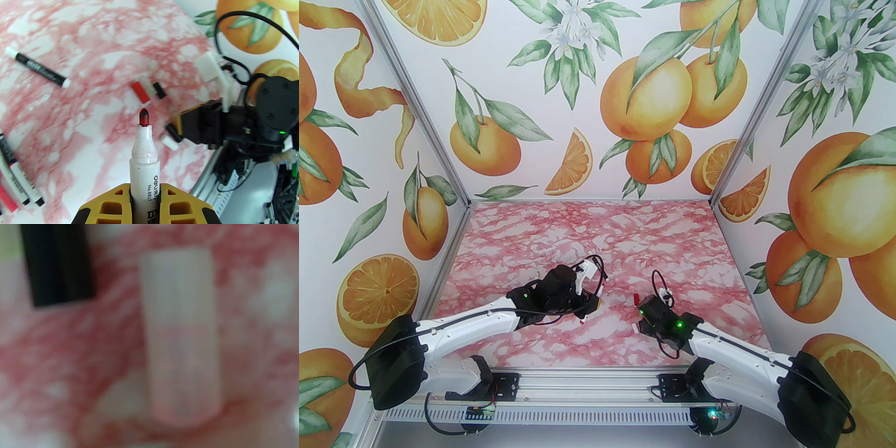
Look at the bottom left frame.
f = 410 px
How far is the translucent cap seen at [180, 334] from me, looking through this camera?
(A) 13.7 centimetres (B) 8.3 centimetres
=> B
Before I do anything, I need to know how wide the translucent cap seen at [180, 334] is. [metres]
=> 0.016 metres
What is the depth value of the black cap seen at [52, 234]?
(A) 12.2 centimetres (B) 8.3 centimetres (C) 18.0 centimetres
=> B
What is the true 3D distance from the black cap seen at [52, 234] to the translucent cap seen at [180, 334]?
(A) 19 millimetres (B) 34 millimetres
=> B
